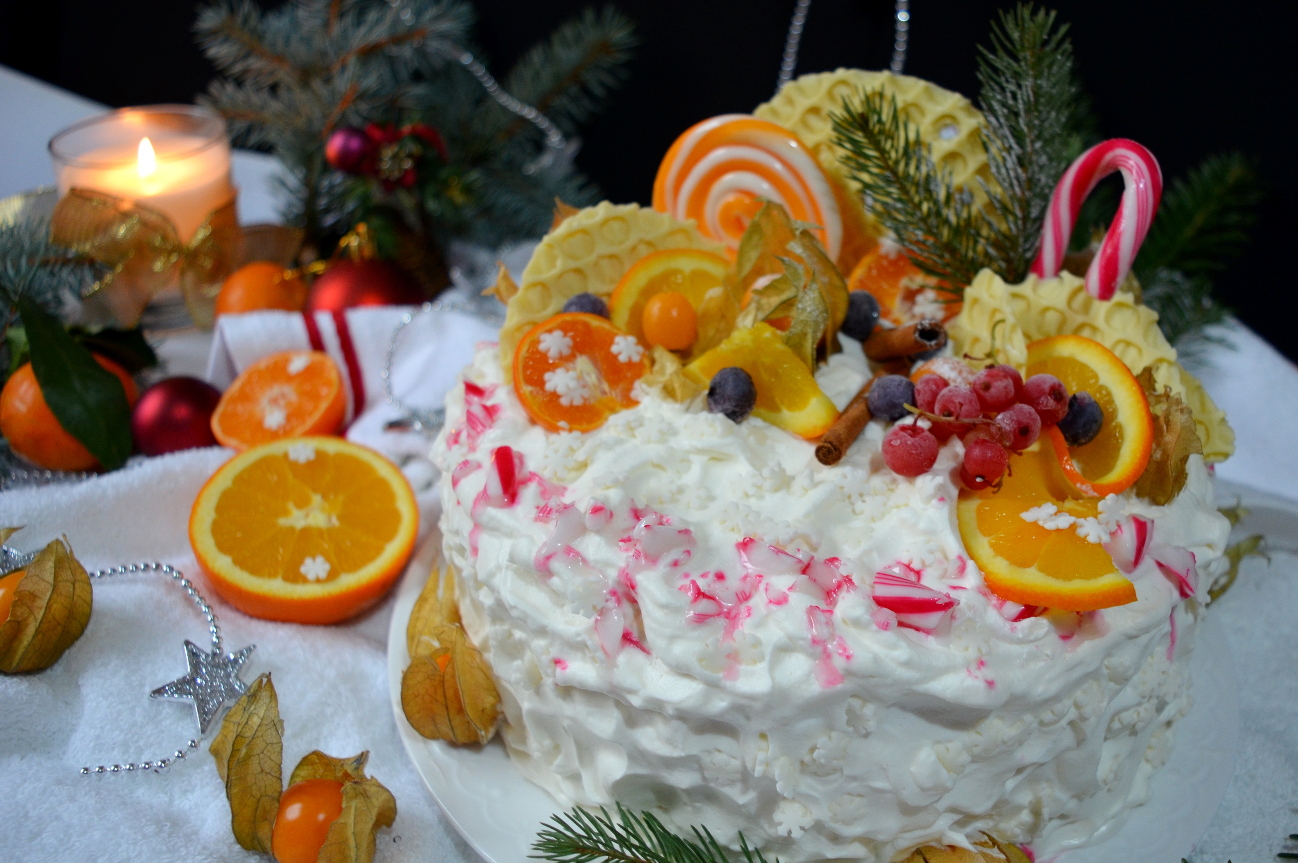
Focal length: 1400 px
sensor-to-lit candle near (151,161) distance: 58.6 centimeters
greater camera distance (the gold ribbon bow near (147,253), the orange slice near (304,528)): The gold ribbon bow
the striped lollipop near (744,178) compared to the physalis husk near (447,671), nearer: The physalis husk
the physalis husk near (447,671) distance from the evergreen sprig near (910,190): 21.9 centimeters
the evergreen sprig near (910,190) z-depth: 46.9 centimeters
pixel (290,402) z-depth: 55.0 centimeters
